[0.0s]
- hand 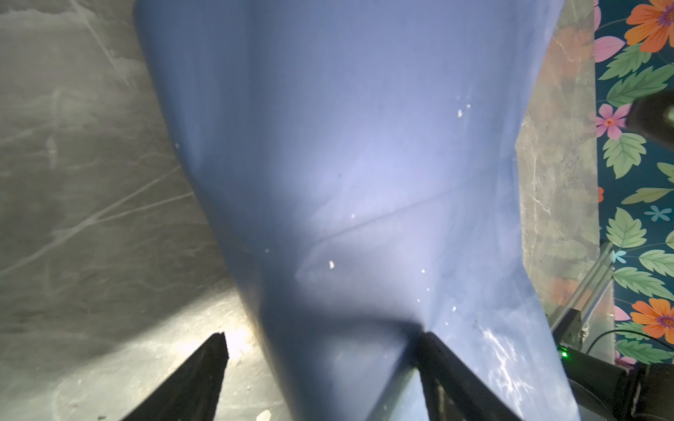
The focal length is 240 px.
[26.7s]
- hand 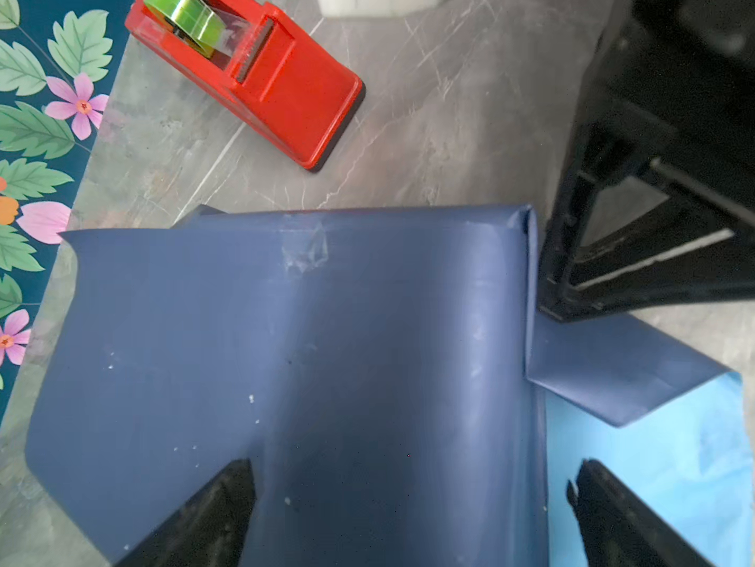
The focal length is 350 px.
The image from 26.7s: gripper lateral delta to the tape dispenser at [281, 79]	Left by 6.8 centimeters.
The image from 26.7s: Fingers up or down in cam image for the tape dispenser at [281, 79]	Up.
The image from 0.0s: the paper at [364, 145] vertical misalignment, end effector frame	Up by 7.6 centimeters.
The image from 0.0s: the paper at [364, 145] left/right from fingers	Right by 1.0 centimeters.
